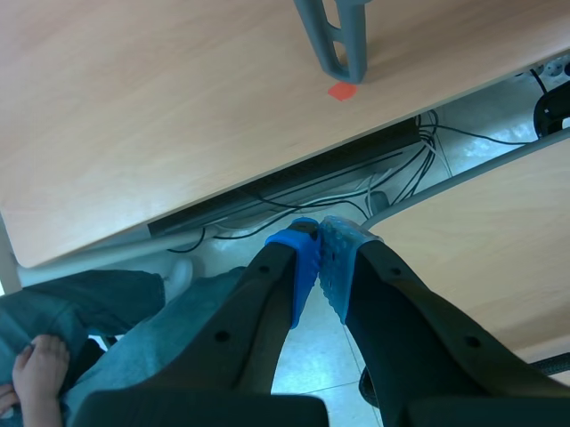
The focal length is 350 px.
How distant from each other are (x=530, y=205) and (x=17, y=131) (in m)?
0.592

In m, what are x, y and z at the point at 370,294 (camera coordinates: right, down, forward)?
(0.023, 0.020, 0.096)

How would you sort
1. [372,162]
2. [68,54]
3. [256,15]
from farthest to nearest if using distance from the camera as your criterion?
[372,162]
[68,54]
[256,15]

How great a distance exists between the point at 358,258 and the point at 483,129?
1.003 meters

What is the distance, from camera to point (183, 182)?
0.403 m

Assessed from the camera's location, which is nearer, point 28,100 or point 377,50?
point 377,50

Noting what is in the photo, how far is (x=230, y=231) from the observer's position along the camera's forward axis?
3.782 ft

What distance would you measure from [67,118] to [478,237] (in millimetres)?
483

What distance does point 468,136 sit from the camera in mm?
942

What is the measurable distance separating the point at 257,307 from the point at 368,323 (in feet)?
0.126

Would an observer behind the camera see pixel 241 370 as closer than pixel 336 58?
Yes

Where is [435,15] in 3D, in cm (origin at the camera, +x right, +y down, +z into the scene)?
(13.9, -19.4, 32.6)

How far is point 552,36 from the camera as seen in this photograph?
307 millimetres

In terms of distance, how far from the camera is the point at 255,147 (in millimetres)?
381

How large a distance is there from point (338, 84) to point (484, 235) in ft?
0.668

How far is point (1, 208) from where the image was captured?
0.463 meters

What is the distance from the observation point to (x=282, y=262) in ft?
0.317

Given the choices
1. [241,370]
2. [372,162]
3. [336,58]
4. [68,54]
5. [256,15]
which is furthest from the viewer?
[372,162]

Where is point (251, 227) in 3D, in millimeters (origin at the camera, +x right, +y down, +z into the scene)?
(-117, 21, 1134)

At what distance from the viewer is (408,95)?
0.340 metres

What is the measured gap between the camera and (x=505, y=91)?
91.1 cm

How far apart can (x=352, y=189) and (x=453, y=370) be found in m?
0.993

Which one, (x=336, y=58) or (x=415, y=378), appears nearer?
(x=415, y=378)
